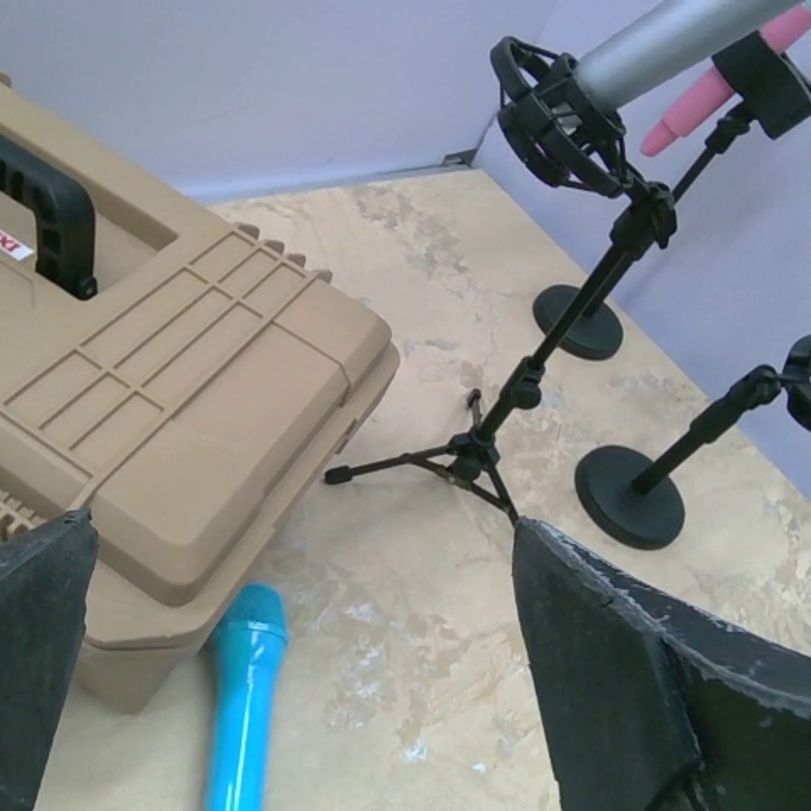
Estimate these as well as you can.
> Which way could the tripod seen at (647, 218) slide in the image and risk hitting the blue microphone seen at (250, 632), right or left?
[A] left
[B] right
A
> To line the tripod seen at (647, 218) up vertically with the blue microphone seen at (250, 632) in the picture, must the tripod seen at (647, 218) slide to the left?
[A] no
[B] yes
B
